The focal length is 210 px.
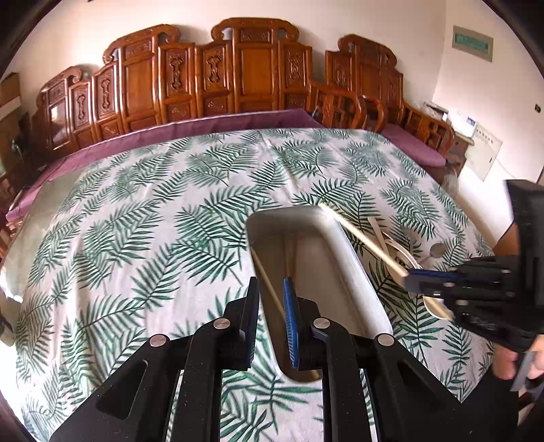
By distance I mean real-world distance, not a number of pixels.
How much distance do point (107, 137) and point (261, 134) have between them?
1.103 meters

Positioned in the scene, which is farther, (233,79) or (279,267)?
(233,79)

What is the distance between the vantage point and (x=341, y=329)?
0.072 metres

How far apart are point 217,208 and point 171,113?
3.397ft

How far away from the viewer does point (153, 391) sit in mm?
41

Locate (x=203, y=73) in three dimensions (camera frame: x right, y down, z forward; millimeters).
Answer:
(-390, -896, 894)

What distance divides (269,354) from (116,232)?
0.320 meters

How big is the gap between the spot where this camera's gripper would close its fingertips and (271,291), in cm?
12.4

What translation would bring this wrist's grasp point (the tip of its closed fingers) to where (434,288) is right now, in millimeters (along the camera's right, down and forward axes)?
(141, 15, 6)

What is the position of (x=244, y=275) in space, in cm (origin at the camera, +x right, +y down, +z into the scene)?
(-3.5, 5.7, 26.7)

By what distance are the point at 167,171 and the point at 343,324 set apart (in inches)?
18.00

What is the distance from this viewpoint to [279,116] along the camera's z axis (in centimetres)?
102.6

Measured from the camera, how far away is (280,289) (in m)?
0.254

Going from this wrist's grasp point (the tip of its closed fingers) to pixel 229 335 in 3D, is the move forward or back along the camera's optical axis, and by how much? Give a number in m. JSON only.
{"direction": "back", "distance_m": 0.056}

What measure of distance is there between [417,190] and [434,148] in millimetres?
1038

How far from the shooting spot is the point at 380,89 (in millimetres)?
1118

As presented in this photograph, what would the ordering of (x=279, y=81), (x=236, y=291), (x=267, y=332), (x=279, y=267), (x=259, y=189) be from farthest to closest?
1. (x=279, y=81)
2. (x=259, y=189)
3. (x=279, y=267)
4. (x=236, y=291)
5. (x=267, y=332)

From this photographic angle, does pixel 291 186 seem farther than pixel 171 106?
No

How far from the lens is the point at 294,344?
2.78 inches

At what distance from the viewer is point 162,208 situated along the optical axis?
0.344 m

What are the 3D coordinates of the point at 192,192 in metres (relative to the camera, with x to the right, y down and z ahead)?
(-0.153, -0.075, 0.377)

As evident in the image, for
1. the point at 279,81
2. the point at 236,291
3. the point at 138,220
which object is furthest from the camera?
the point at 279,81

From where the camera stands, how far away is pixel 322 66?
1.023 m

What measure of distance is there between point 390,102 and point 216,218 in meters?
1.622

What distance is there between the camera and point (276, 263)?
0.280 metres

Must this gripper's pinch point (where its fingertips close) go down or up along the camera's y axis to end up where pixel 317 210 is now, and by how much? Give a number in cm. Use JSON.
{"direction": "up", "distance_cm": 6.3}

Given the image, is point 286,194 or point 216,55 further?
point 216,55
